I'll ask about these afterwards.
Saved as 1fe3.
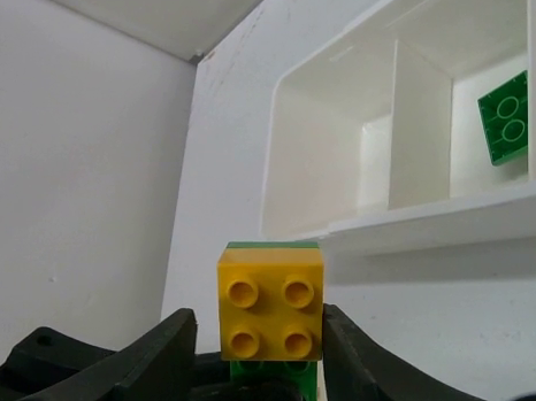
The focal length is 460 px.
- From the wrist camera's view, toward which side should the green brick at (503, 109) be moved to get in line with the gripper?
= left
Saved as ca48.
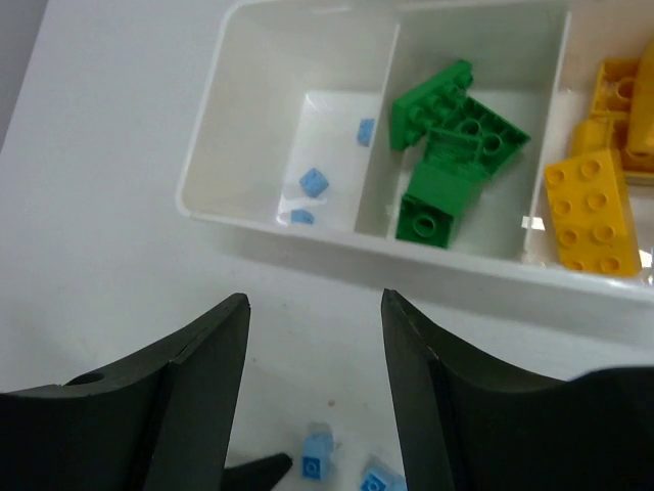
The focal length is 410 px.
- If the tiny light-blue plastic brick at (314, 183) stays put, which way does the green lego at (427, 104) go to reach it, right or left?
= left
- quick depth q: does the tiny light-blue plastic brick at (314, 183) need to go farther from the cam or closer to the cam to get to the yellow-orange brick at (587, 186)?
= closer
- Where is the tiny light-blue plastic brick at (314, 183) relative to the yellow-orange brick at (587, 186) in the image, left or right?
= left
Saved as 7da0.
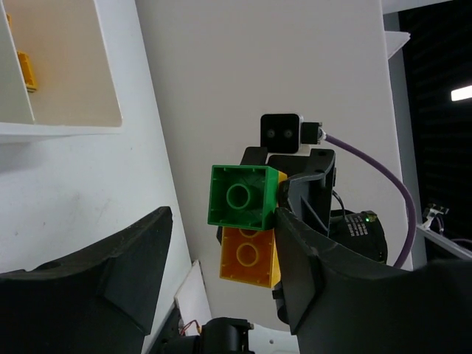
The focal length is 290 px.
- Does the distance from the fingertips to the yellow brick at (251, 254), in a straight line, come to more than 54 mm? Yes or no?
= no
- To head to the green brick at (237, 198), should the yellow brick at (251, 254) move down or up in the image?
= up
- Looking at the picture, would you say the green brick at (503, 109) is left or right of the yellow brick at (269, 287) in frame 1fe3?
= right
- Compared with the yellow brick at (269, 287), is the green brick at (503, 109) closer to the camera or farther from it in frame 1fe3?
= farther
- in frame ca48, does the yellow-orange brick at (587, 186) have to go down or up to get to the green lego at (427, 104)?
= up
